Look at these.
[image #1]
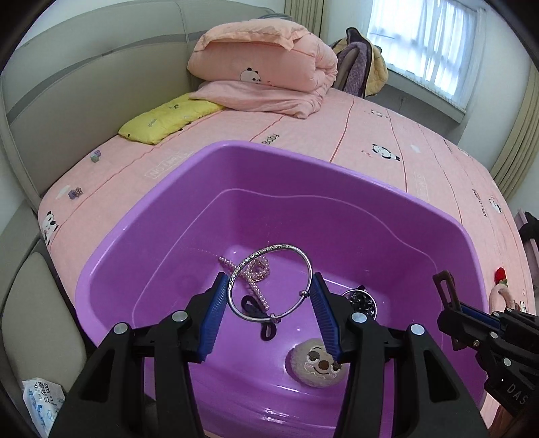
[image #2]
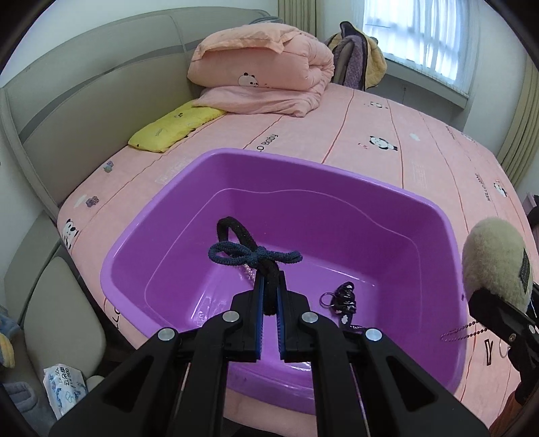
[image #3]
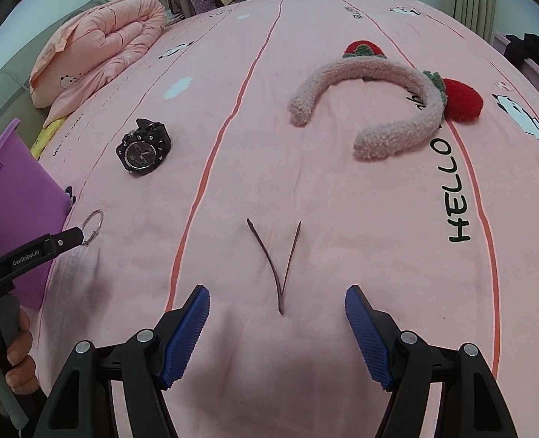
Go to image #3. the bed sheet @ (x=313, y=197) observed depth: 17.1cm
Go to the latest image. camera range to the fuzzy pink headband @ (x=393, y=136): 15.6cm
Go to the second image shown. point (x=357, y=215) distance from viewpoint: 27.6cm
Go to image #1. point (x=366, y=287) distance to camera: 31.6cm
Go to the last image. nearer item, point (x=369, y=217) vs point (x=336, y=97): Point (x=369, y=217)
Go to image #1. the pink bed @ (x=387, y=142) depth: 73.6cm
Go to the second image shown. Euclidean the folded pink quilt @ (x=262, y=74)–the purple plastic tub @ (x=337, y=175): 73.5cm
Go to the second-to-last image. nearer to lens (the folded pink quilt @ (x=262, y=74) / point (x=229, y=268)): Point (x=229, y=268)
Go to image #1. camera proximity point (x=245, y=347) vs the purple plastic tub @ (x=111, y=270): The purple plastic tub @ (x=111, y=270)
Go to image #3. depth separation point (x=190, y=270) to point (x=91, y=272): 2.8cm
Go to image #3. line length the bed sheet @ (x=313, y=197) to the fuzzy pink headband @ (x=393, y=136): 8.2cm
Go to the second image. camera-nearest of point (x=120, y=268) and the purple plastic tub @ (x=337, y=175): Point (x=120, y=268)
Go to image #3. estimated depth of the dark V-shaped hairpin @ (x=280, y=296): 14.2cm
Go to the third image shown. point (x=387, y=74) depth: 21.2cm
